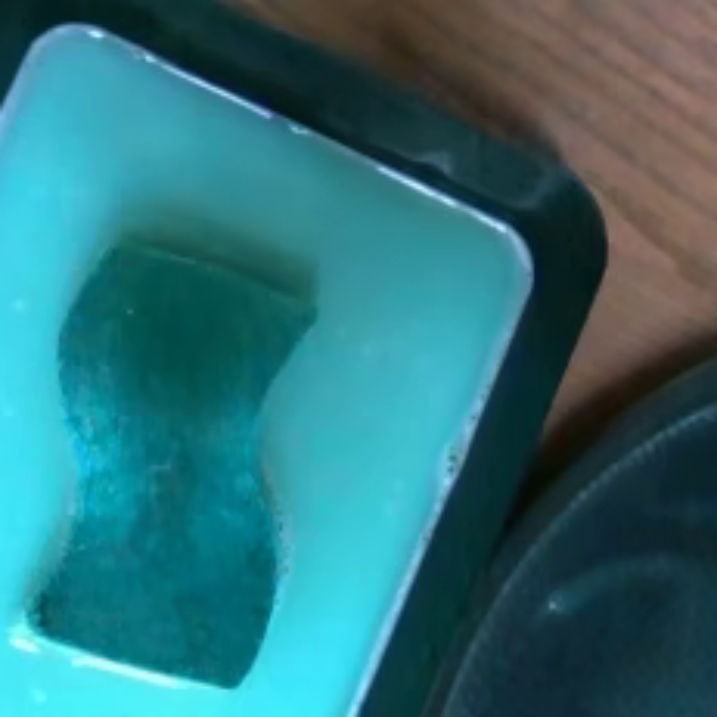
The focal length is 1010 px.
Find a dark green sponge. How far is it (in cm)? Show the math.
Pixel: (181, 333)
Edges: (141, 665), (196, 259)
Apparent span = sqrt((196 - 141)^2 + (665 - 259)^2) = 410 px
True span ≈ 11.4 cm
Depth = focal length * true span / apparent span = 1010 * 11.4 / 410 = 28.1 cm
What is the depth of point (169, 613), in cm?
27.7
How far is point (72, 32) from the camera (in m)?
0.300
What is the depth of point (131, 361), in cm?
28.0
